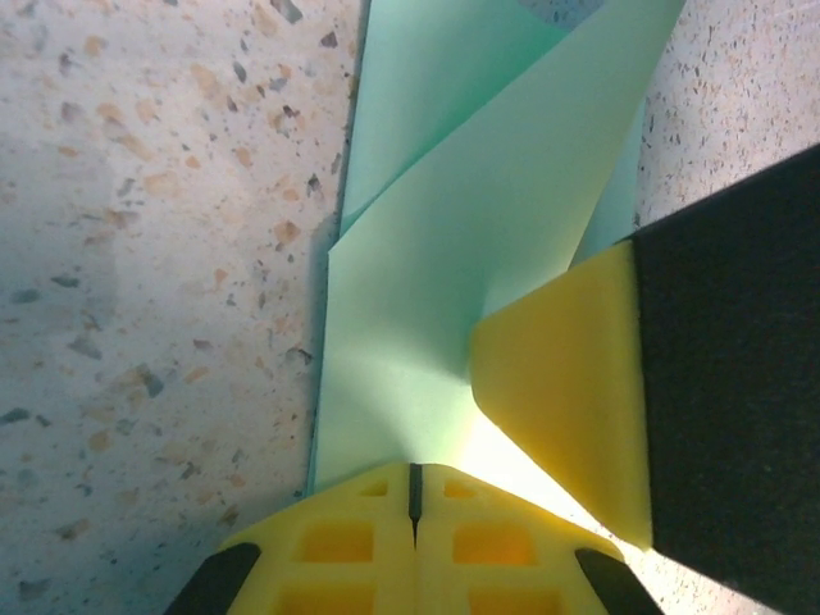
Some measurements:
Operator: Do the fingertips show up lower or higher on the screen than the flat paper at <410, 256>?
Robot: lower
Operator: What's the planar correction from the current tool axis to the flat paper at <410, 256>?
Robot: left 0.1 inches / up 1.6 inches
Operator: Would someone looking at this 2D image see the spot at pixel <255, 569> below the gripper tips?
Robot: yes
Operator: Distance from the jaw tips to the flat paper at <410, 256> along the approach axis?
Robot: ~0.7 inches
